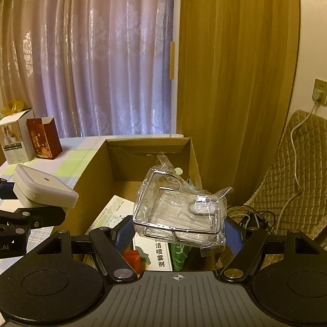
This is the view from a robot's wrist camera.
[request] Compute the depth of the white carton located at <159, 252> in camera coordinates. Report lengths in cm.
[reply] The camera is 26.2 cm from the white carton located at <159, 252>.
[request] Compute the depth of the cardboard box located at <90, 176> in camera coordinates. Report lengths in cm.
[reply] The camera is 35.7 cm from the cardboard box located at <90, 176>.
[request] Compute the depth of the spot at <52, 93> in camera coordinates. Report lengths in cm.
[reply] The camera is 136.4 cm from the spot at <52, 93>.
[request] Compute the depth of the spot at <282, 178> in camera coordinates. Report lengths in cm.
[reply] The camera is 63.0 cm from the spot at <282, 178>.
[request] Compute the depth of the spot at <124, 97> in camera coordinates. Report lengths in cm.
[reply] The camera is 147.9 cm from the spot at <124, 97>.
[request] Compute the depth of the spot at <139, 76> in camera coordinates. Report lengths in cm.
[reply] The camera is 137.4 cm from the spot at <139, 76>.
